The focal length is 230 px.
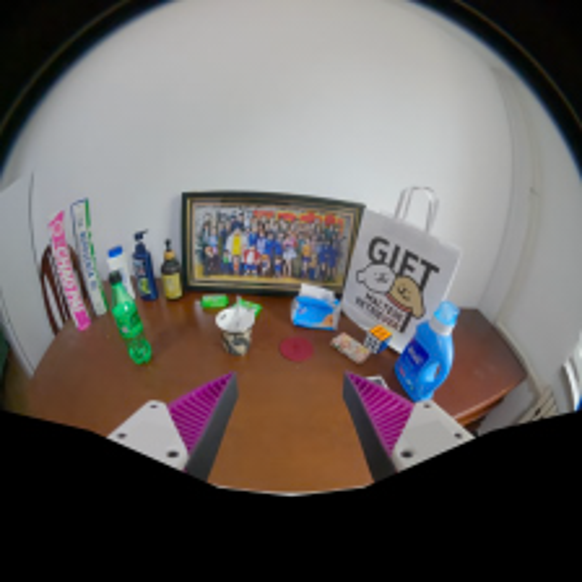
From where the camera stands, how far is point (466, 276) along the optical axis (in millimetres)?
979

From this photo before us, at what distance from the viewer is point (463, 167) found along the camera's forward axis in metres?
0.69

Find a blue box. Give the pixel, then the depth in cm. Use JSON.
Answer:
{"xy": [315, 307], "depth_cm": 67.0}

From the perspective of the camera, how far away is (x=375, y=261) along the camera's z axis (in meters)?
0.61

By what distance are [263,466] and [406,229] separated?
616 mm

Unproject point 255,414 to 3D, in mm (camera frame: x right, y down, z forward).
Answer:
(-73, 256, 416)

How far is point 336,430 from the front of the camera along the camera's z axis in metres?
0.40

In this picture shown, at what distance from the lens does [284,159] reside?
67.5cm

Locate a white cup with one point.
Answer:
[240, 328]

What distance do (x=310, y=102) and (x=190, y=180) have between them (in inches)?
19.61

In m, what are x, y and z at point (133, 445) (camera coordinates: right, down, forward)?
(-0.063, 0.062, 0.055)

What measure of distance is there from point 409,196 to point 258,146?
0.50m

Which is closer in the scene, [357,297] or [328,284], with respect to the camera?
[357,297]

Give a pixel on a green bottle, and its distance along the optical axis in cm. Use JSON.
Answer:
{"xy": [126, 318], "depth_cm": 38.8}

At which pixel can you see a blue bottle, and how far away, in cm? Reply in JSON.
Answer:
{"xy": [424, 354], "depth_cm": 43.5}

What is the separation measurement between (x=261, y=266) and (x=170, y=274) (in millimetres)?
310

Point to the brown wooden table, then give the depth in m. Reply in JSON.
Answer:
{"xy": [287, 391], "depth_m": 0.478}

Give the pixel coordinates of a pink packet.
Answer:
[68,268]

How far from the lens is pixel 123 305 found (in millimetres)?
383

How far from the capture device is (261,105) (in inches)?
22.17

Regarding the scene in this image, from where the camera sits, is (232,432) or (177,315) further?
(177,315)

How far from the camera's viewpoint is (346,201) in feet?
2.29

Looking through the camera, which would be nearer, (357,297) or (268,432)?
(268,432)
